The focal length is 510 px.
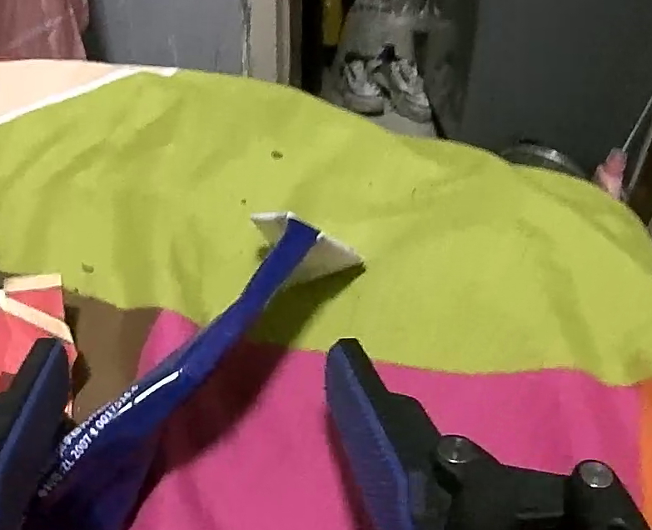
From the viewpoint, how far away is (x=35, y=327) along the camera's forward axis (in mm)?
144

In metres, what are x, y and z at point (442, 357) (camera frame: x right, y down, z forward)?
(0.038, 0.029, 0.159)

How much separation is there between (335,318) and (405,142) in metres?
0.127

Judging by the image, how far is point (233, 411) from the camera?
0.464 feet

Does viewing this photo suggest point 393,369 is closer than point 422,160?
Yes

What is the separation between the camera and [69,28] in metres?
0.500

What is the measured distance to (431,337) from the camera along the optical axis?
6.45 inches

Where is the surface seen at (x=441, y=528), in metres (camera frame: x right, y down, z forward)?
(0.021, 0.041, 0.073)

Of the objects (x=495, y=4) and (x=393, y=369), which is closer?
(x=393, y=369)

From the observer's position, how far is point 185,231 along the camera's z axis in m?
0.200

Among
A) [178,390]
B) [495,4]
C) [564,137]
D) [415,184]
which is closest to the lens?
[178,390]

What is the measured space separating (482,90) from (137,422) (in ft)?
3.368

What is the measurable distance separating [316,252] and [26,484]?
0.354 ft

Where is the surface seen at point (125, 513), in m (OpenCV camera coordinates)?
(-0.046, 0.064, 0.111)

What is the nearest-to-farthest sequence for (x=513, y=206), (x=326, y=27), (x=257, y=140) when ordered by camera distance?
(x=513, y=206)
(x=257, y=140)
(x=326, y=27)

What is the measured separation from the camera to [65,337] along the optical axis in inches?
5.72

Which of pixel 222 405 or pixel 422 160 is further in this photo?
pixel 422 160

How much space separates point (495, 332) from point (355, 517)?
0.074 metres

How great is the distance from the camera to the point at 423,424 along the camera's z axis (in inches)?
3.79

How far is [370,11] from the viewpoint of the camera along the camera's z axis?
4.507 ft

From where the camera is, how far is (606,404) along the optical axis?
0.139m

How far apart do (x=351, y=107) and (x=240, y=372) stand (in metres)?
1.298

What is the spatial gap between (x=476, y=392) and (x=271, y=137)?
16.8 cm
